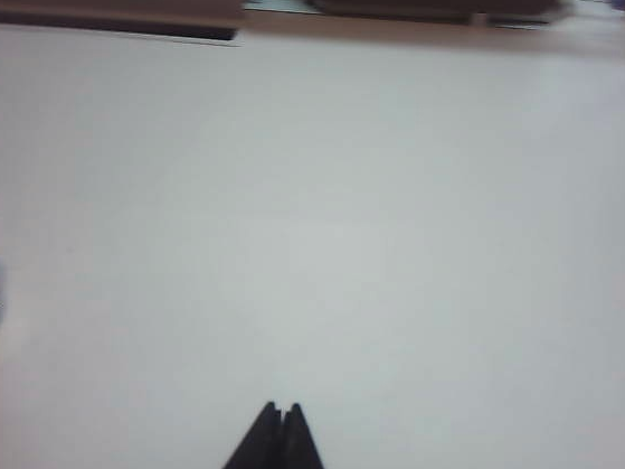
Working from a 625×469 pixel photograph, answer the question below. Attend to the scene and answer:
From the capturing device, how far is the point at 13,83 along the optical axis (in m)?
0.495

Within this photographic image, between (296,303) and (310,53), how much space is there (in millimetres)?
402

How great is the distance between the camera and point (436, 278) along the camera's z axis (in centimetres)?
30.3

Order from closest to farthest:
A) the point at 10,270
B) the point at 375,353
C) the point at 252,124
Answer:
the point at 375,353, the point at 10,270, the point at 252,124

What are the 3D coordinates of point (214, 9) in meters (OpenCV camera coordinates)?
(-0.130, -0.298, 0.679)

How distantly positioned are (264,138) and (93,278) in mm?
193

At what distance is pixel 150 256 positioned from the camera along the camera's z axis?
308 millimetres

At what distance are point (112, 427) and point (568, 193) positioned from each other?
342 mm

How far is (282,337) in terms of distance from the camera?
264 millimetres

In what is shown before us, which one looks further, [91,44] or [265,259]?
[91,44]

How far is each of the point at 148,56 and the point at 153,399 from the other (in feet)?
1.436

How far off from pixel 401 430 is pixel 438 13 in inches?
25.06

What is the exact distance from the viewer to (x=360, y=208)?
0.355 meters

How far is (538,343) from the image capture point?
0.267 m

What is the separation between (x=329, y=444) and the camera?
0.220 metres

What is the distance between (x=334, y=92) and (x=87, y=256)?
0.988 ft

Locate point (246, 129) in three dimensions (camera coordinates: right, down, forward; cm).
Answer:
(-5.7, -9.1, 44.2)

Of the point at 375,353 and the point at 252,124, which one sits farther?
the point at 252,124

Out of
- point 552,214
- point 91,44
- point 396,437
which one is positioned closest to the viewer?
point 396,437

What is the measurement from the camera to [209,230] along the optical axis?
0.330 metres

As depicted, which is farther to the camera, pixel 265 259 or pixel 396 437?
pixel 265 259

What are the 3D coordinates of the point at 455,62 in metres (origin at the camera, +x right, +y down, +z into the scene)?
(0.170, -0.204, 0.596)

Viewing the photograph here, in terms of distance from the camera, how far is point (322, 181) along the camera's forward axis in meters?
0.381
